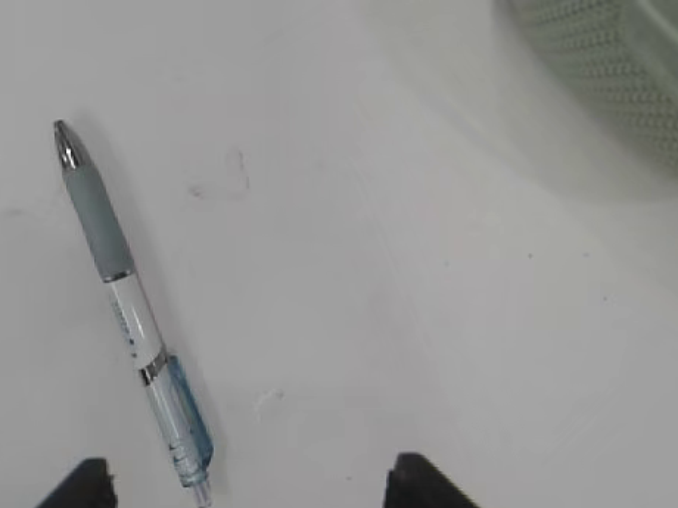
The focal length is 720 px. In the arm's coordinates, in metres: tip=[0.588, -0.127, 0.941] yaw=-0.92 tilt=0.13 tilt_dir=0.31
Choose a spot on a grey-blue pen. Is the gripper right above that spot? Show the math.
Grey-blue pen: at (183, 430)
Going straight down, the gripper lands at: (221, 272)
Gap right in the picture ≈ -0.015 m
Gap up in the picture ≈ -0.056 m
Picture right, in the arm's axes = (cos(yaw), sin(yaw)) = (cos(-0.92), sin(-0.92)) = (0.606, -0.796)
Picture up, in the arm's axes = (-sin(yaw), cos(yaw)) = (0.796, 0.606)
Move = gap right × picture right + gap up × picture up = -0.015 × (0.606, -0.796) + (-0.056) × (0.796, 0.606) = (-0.054, -0.022) m
Target = tip + move = (0.588, -0.127) + (-0.054, -0.022) = (0.534, -0.149) m
Length of the move = √((-0.054)² + (-0.022)²) = 0.058 m
Lined up (within 0.02 m)? 0.058 ≥ 0.02, so no
